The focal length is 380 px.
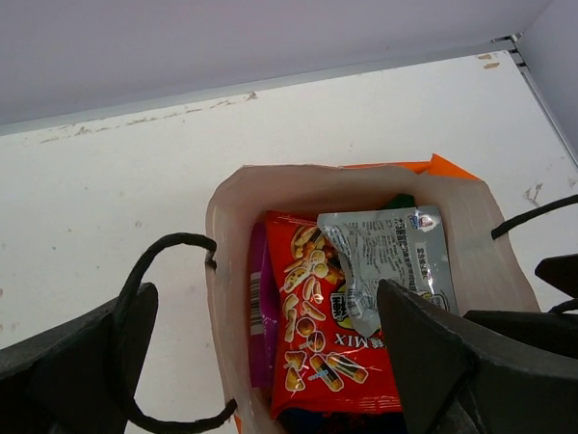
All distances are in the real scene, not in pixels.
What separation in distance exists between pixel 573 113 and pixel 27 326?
83.4 cm

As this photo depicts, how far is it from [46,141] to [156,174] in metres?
0.148

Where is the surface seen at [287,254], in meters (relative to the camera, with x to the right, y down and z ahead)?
(-0.001, 0.027, 0.270)

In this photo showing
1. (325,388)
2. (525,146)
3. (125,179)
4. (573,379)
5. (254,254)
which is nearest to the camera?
(573,379)

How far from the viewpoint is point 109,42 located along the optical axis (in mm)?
434

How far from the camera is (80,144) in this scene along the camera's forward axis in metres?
0.484

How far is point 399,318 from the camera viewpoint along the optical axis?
12.3 cm

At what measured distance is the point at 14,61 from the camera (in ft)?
1.377

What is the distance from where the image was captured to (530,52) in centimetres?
65.9

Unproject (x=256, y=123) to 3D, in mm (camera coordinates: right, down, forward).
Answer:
(-45, -129, 525)

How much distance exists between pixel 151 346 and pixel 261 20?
1.345ft

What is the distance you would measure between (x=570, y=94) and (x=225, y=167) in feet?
1.883

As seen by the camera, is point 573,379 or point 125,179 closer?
point 573,379

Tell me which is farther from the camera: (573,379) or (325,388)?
(325,388)

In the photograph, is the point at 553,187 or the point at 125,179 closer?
the point at 125,179

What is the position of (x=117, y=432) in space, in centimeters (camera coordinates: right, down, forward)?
(-5.1, 6.4, 11.0)

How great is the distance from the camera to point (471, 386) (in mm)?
77

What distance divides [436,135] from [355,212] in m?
0.356

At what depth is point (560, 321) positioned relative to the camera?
0.141m

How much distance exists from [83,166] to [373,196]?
383 mm

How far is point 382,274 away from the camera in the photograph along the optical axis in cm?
24.9

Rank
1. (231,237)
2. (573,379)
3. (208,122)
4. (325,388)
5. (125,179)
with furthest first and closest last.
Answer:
(208,122) > (125,179) > (231,237) > (325,388) > (573,379)

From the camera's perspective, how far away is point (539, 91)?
661 mm
